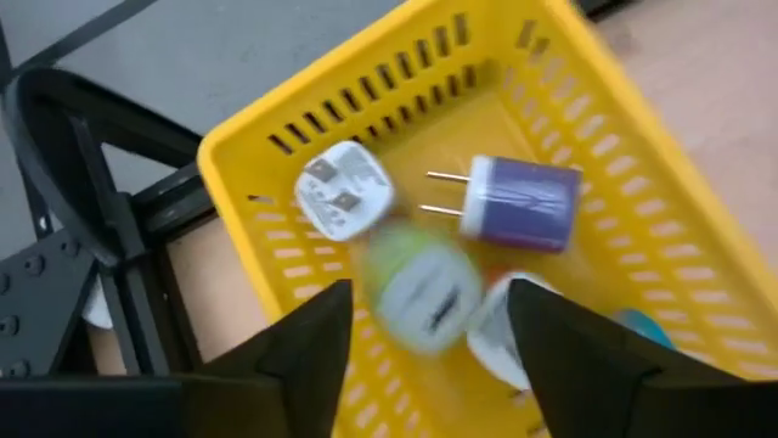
Would a block dropped immediately to the image-right of the white plug @ column 344, row 192 crowd the space between the white plug @ column 344, row 192 and the purple plug @ column 523, row 202?
Options: yes | no
=> yes
Scanning the photo from top to bottom, do you reach the purple plug @ column 523, row 202 before the green-and-white charger @ column 423, row 292?
Options: no | yes
=> yes
If this photo were flipped vertically, which side of the purple plug @ column 523, row 202 would the white plug @ column 344, row 192 appear on, left or right?
Options: left | right
=> left
If the image were displayed upside down on a monitor, which of the purple plug @ column 523, row 202 or the green-and-white charger @ column 423, row 292 would a viewer see further up the screen?
Options: the green-and-white charger | the purple plug
=> the green-and-white charger
